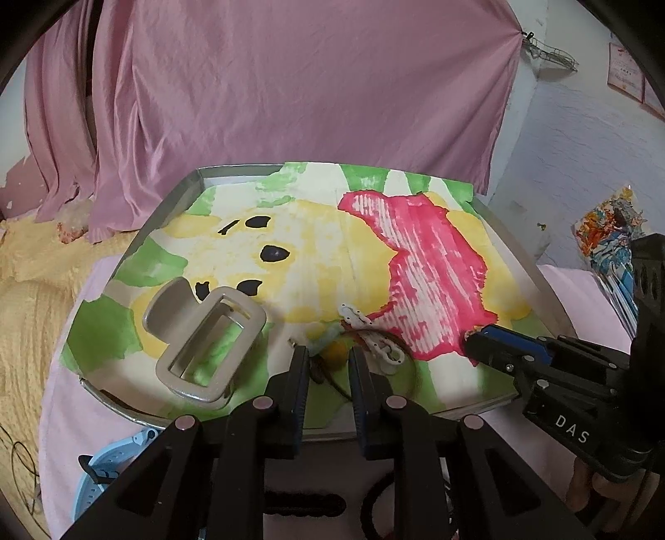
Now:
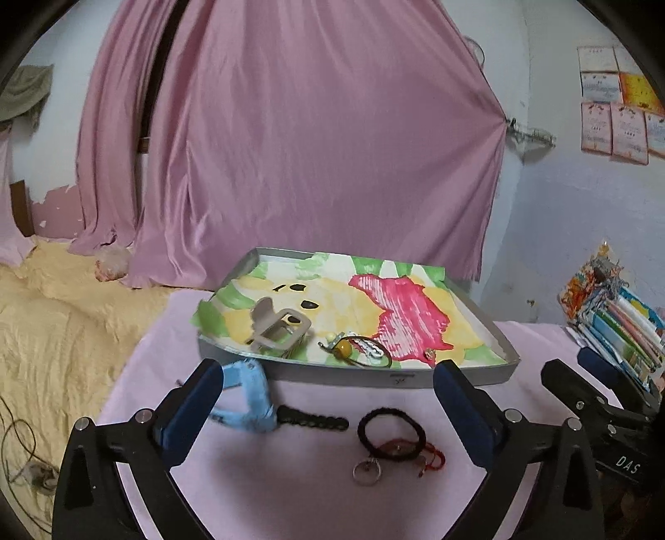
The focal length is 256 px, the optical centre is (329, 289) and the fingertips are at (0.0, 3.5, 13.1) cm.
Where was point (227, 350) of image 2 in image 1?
[118, 410]
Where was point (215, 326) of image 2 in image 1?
[114, 337]
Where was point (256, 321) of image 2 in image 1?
[160, 335]
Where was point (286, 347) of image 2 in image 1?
[220, 386]
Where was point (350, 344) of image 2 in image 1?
[346, 340]
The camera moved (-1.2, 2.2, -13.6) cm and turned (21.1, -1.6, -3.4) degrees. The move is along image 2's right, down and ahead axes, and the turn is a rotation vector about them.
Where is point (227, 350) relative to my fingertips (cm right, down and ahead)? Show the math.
In image 1: (118, 410)
Lens distortion: too large to triangulate
Depth by eye ≈ 18.8 cm
Right of the camera ≈ -8.0 cm
Down from the camera ≈ 4.8 cm
From the fingertips = (right, down, depth) - fingertips = (-8.0, 4.8, 18.8) - (0.0, 3.5, 13.1) = (-8.0, 1.3, 5.7) cm
Would the fingertips close on that exact spot? no
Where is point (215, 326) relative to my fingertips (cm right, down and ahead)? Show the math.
In image 1: (114, 337)
Lens distortion: too large to triangulate
Depth by eye ≈ 22.7 cm
Right of the camera ≈ -10.9 cm
Down from the camera ≈ 3.5 cm
From the fingertips = (right, down, depth) - fingertips = (-10.9, 3.5, 22.7) - (0.0, 3.5, 13.1) = (-10.9, 0.0, 9.6) cm
Would the fingertips close on that exact spot? no
